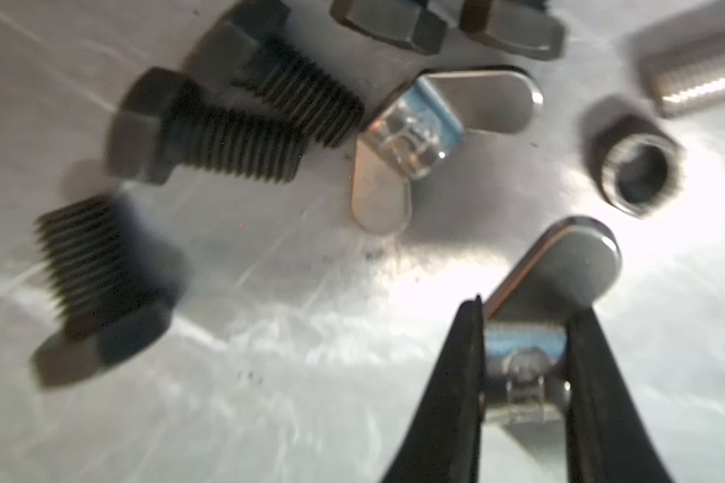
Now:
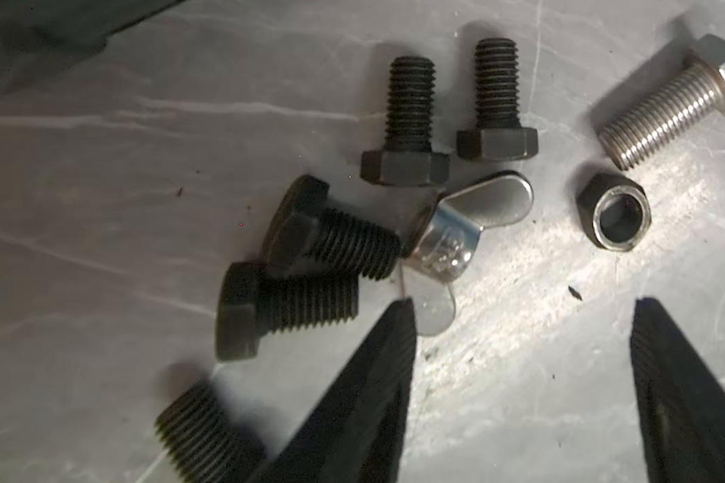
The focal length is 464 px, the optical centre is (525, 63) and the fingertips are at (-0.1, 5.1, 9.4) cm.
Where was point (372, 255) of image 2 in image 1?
[323, 114]
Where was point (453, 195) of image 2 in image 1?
[440, 74]
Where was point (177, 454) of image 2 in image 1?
[53, 262]
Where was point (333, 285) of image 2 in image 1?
[272, 136]
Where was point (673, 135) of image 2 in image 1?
out of view
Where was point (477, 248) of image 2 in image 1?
[455, 151]
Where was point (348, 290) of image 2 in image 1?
[287, 147]
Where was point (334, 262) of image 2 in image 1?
[282, 109]
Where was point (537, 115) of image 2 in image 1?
[572, 17]
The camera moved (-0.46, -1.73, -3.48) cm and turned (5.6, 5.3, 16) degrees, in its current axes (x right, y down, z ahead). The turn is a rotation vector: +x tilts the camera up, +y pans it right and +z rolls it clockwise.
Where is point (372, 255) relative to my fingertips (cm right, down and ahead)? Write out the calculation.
Same point in image 1: (323, 114)
Lens distortion: small
Corrected for the turn = (323, 114) rotated by (-5.6, -5.3, -16) degrees = (295, 227)
Parallax in x = 295 - 372 = -77 px
Pixels from centre = 295 - 525 = -230 px
Depth = (focal length · move right - pixels from centre · move ahead) / parallax = (464 · (-0.46) - (-230) · (-3.48)) / (-77) = (-213.44 - 800.4) / (-77) = -1013.84 / (-77) = 13.2 cm
Right of the camera ≈ -4.3 cm
Down from the camera ≈ 5.1 cm
From the fingertips = (right, down, depth) - fingertips = (-4.3, 5.1, 13.2) - (-0.1, 5.1, 9.4) = (-4.2, 0.0, 3.8) cm
Is that point where the fingertips would close? no
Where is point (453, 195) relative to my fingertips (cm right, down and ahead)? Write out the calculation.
Same point in image 1: (440, 74)
Lens distortion: small
Corrected for the turn = (440, 74) rotated by (-5.6, -5.3, -16) degrees = (407, 150)
Parallax in x = 407 - 453 = -46 px
Pixels from centre = 407 - 525 = -118 px
Depth = (focal length · move right - pixels from centre · move ahead) / parallax = (464 · (-0.46) - (-118) · (-3.48)) / (-46) = (-213.44 - 410.64) / (-46) = -624.08 / (-46) = 13.6 cm
Right of the camera ≈ -2.1 cm
Down from the camera ≈ 3.6 cm
From the fingertips = (right, down, depth) - fingertips = (-2.1, 3.6, 13.6) - (-0.1, 5.1, 9.4) = (-2.0, -1.5, 4.2) cm
Is that point where the fingertips would close? no
